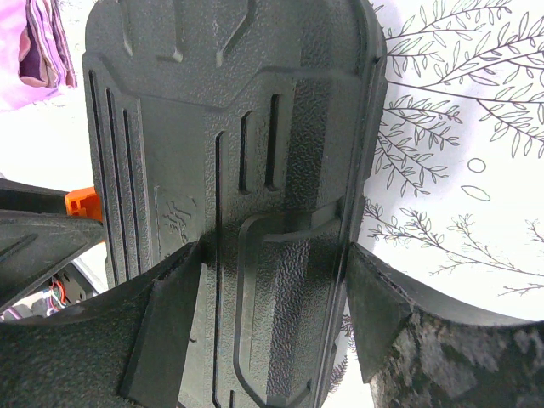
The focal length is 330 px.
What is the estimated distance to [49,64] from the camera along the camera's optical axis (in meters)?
0.279

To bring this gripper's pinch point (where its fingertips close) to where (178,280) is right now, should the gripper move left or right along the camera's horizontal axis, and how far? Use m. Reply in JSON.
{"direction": "left", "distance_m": 0.031}

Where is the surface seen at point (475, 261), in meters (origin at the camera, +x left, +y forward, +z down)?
(-0.086, 0.141, 0.023)

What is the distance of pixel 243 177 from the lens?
0.117 metres

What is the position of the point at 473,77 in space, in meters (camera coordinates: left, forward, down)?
(-0.075, 0.124, -0.049)

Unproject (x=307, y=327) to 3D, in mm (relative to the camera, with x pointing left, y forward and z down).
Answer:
(-13, 133, 48)

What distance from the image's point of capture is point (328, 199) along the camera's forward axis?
4.43 inches

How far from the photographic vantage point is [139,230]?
16.9cm

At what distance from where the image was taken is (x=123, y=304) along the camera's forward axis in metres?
0.078

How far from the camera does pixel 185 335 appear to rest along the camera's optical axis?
11.8 cm

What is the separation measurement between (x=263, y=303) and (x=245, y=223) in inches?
1.28

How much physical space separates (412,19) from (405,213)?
0.080 meters

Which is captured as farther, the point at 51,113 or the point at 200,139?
the point at 51,113

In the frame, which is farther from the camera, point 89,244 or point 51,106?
point 51,106

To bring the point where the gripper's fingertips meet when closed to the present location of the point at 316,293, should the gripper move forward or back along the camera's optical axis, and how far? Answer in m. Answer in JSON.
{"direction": "back", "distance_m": 0.021}

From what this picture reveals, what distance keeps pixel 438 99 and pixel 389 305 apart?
8.9cm

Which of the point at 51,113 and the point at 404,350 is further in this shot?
the point at 51,113

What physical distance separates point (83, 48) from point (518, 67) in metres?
0.290

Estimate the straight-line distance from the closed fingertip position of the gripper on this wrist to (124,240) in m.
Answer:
0.087

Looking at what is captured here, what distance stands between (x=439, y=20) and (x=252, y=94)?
81 mm

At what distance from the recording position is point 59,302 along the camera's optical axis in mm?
439

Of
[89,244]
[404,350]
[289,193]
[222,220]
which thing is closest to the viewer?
[404,350]

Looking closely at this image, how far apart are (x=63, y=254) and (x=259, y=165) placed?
14.4cm

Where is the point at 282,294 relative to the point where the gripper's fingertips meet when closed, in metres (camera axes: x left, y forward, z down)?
(-0.003, -0.027, 0.013)

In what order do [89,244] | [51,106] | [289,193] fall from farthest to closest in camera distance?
[51,106]
[89,244]
[289,193]

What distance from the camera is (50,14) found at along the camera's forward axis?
0.889 feet

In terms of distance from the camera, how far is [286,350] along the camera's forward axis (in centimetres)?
13.3
